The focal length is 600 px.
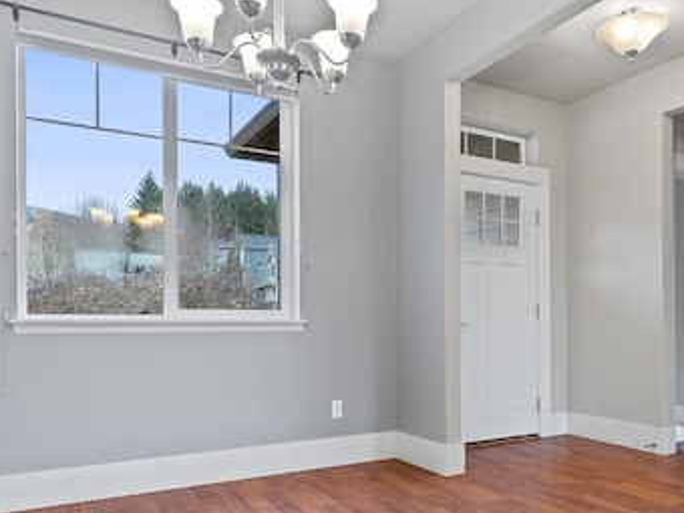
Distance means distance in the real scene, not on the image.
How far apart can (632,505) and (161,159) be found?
10.5 feet

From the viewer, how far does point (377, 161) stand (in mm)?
4254

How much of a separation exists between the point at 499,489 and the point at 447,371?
2.58ft

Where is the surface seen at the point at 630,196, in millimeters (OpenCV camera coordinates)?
(2209, -460, 4453)

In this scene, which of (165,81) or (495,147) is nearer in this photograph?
(165,81)

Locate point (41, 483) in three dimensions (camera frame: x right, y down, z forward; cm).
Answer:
(-151, 116, 317)

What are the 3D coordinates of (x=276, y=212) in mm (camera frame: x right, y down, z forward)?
(-398, -269, 3976)

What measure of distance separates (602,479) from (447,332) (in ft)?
4.21

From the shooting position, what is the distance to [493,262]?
464 cm

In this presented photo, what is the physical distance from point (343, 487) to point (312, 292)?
1.25 meters

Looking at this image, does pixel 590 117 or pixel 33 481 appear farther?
pixel 590 117

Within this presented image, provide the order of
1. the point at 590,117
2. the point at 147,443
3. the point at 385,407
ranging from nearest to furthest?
the point at 147,443
the point at 385,407
the point at 590,117

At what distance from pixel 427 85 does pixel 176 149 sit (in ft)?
5.32

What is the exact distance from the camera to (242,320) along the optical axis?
3707mm

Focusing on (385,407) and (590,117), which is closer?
(385,407)

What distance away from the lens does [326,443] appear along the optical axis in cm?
388

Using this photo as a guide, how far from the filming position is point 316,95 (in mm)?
4088

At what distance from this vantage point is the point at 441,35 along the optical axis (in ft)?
12.7

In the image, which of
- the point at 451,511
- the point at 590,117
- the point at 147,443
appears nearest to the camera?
the point at 451,511

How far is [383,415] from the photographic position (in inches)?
161

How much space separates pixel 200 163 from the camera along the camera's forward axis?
3.77 metres

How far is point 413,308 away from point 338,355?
59 centimetres

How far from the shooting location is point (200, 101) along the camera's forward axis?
3.83 m
